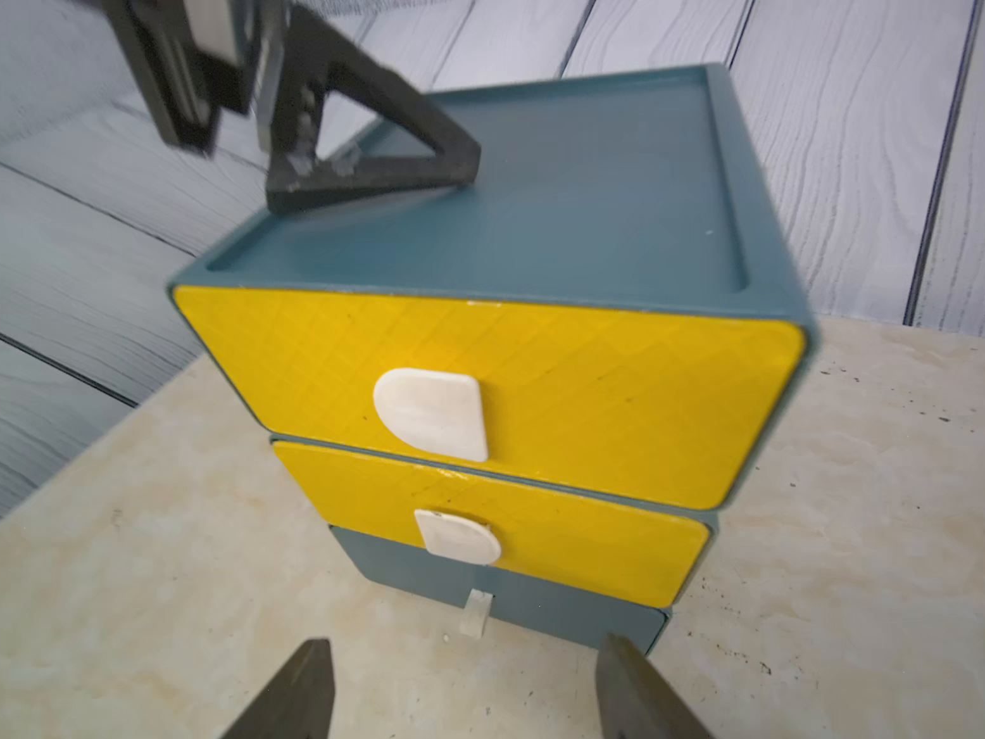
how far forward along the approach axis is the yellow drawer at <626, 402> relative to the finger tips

1.6 inches

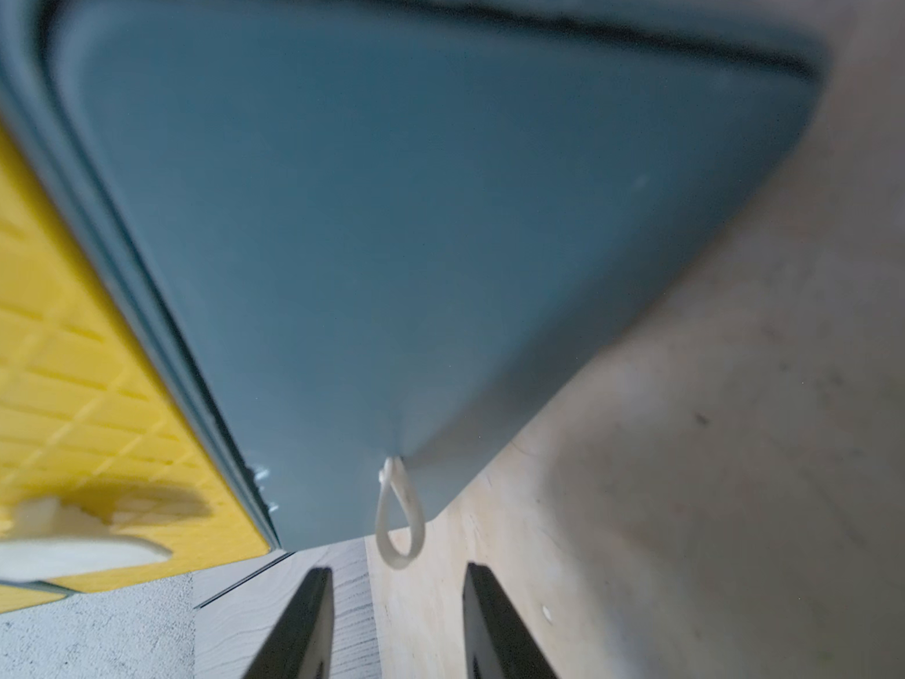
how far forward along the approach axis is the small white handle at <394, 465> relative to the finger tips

0.4 inches

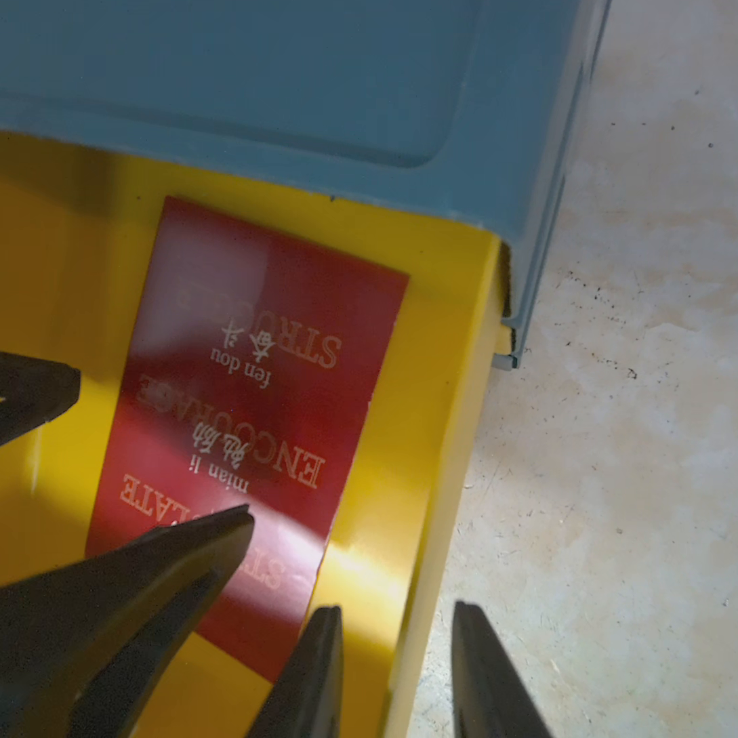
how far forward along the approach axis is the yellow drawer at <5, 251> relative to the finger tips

3.8 inches

